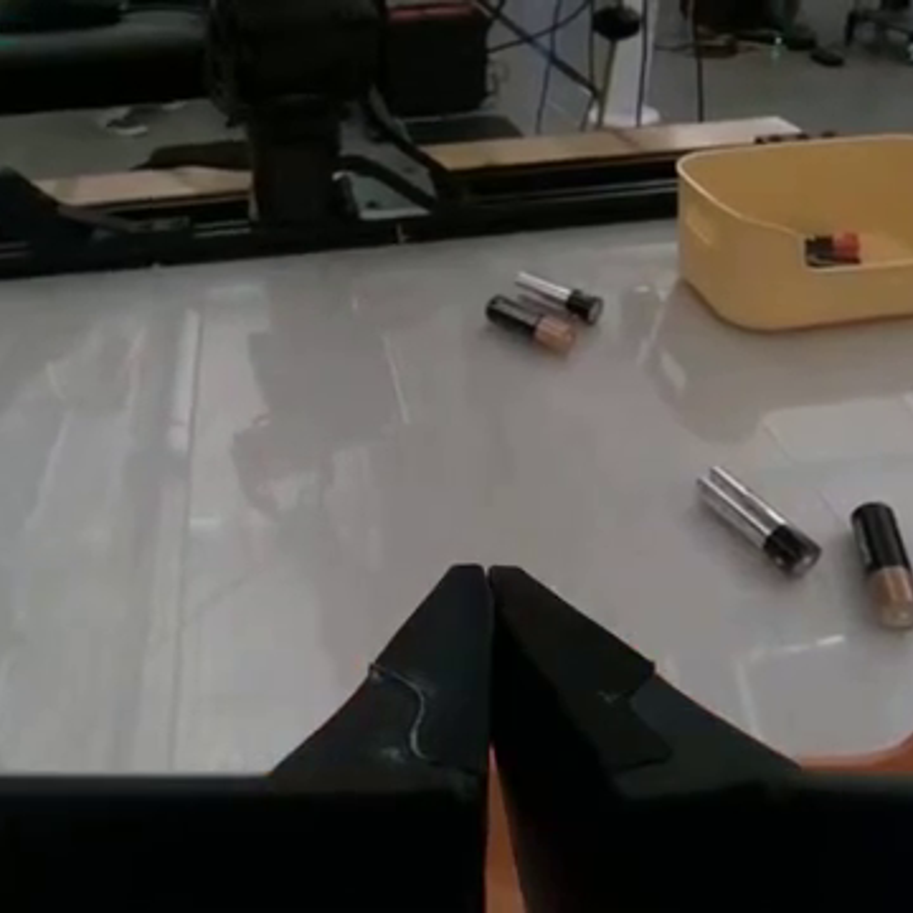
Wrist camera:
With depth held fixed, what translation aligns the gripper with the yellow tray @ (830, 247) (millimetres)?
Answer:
228 to the right; 6 up
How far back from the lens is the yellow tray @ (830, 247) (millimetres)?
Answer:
460
